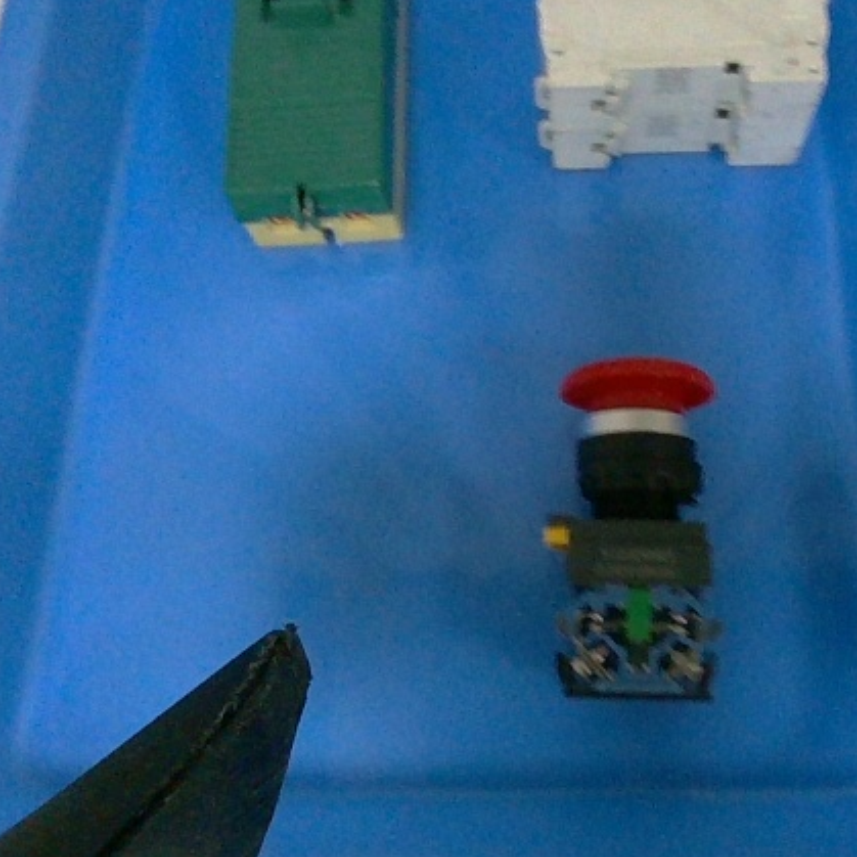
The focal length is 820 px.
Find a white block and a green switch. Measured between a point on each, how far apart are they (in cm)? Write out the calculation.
White block: at (684, 58), depth ≈ 20.5 cm
Green switch: at (322, 117), depth ≈ 21.3 cm
Offset across the image ≈ 9.4 cm
Depth offset = 21.3 − 20.5 = 0.8 cm
Total distance = √(offset across the image² + depth offset²) = √(9.4² + 0.8²) = 9.4 cm
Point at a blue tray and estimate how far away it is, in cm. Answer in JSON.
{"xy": [140, 575], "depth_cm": 21.2}
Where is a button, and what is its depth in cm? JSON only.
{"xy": [637, 526], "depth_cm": 17.7}
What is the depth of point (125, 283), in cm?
23.6
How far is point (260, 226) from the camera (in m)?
0.23
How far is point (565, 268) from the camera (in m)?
0.23
